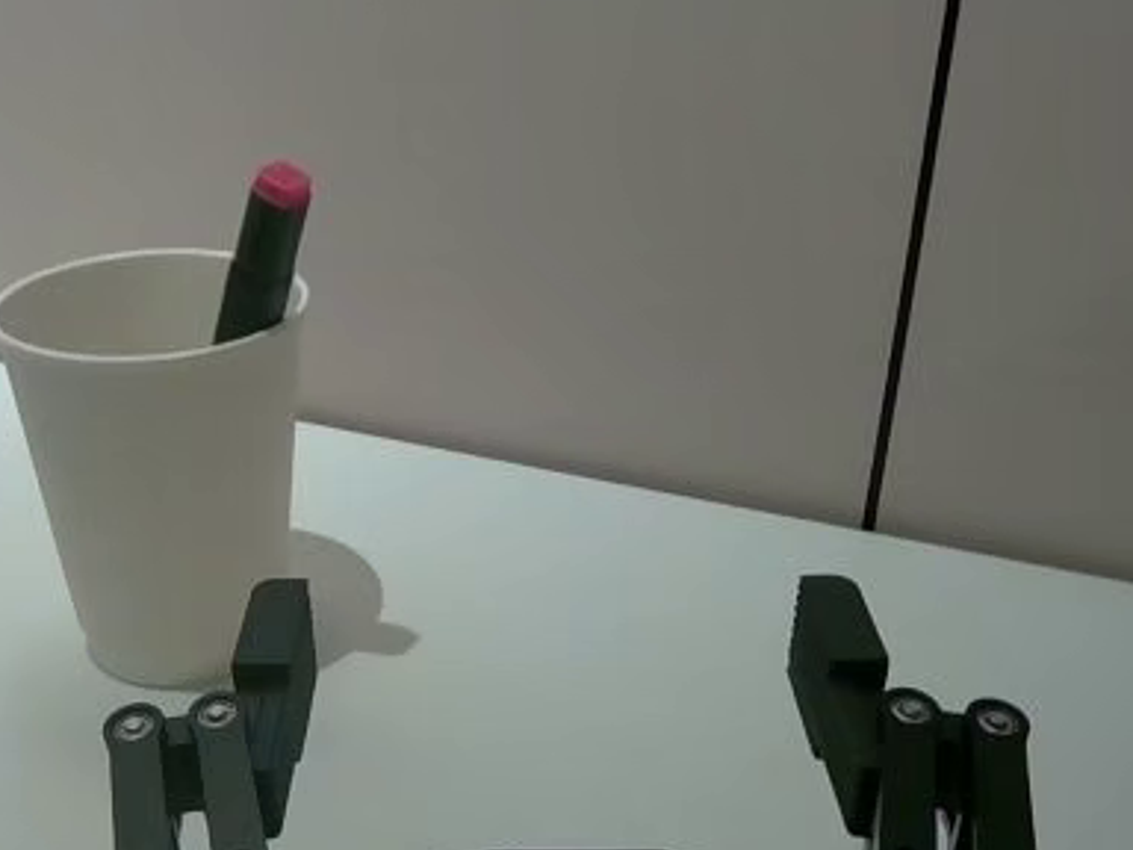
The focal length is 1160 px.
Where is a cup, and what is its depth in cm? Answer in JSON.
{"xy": [157, 426], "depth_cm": 29.4}
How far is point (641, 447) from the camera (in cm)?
46.0
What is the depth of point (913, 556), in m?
0.415
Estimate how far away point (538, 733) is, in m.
0.330
